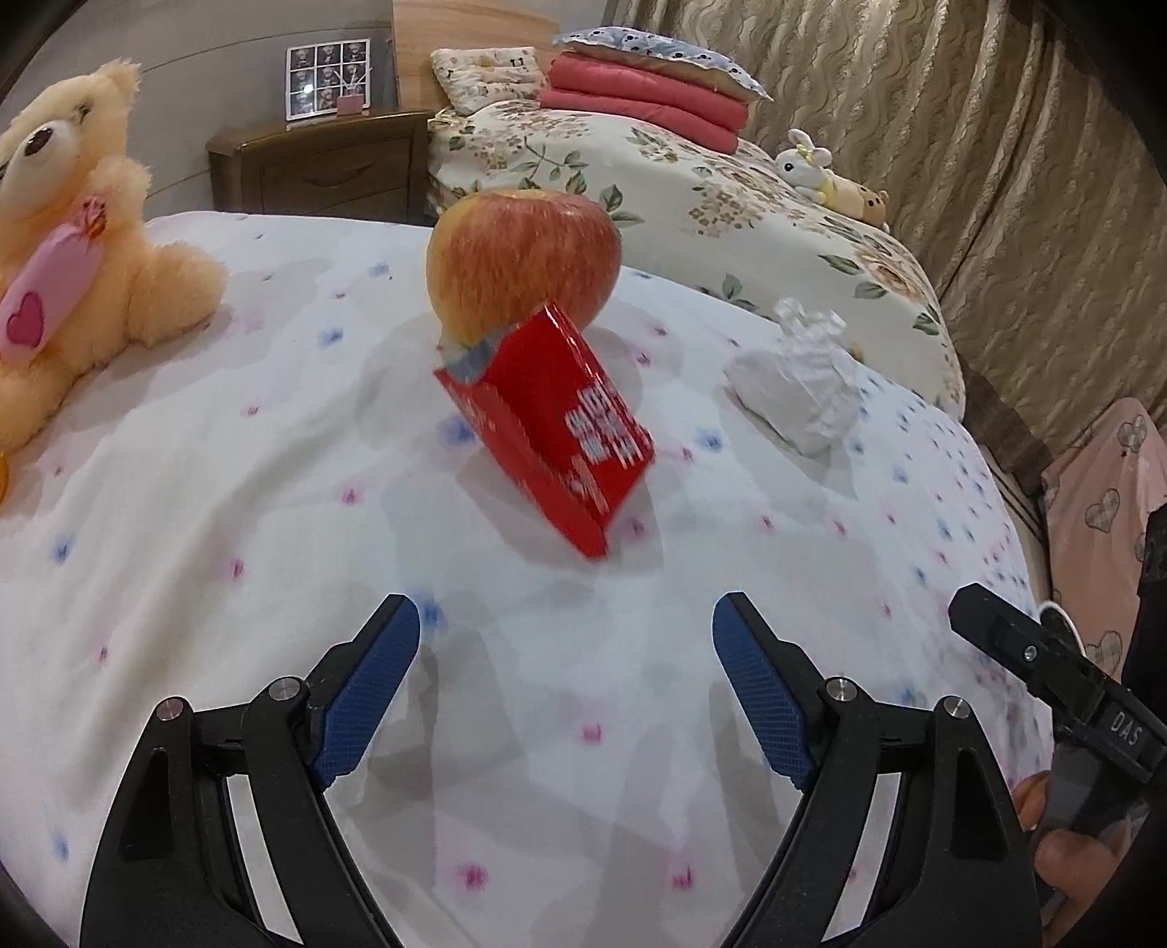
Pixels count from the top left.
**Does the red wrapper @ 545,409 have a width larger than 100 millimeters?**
Nope

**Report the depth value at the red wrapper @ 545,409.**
0.13 meters

